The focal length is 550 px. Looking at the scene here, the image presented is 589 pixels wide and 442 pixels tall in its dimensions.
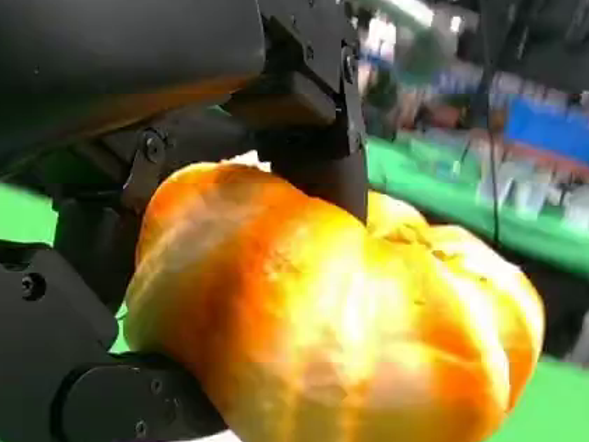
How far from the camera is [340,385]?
105mm

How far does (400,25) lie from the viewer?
1.468 meters

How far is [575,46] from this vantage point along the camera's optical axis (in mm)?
3044

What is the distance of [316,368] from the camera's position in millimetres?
105

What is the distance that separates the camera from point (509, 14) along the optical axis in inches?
120.71

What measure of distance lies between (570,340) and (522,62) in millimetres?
2605

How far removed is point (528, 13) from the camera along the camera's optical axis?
9.978ft

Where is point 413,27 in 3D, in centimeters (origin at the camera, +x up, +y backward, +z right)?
(50.7, -145.4, 30.9)

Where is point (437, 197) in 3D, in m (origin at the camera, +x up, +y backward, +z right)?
(0.035, -0.860, 0.219)

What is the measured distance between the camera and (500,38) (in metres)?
3.112

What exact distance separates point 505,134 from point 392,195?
0.994ft

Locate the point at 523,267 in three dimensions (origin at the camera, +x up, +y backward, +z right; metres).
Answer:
(-0.074, -0.866, 0.356)

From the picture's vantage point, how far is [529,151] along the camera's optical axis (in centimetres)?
96.4

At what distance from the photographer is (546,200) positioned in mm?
925
